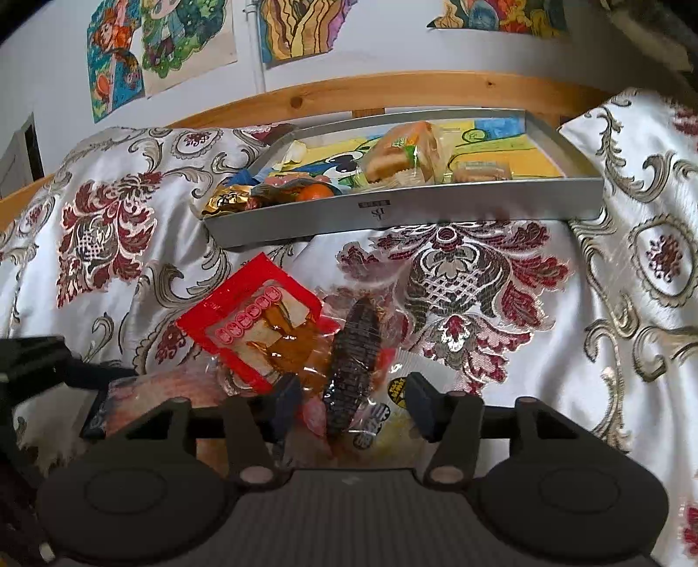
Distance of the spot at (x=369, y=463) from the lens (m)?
Its depth is about 0.143 m.
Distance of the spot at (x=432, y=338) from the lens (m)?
Close to 0.178 m.
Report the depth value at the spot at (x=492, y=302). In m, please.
I'd estimate 0.178 m.
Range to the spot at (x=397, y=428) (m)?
About 0.153 m.
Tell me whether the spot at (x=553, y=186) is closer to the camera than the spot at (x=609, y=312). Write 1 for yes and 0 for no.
0
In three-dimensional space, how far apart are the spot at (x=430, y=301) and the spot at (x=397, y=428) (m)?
My estimate is 0.078 m.
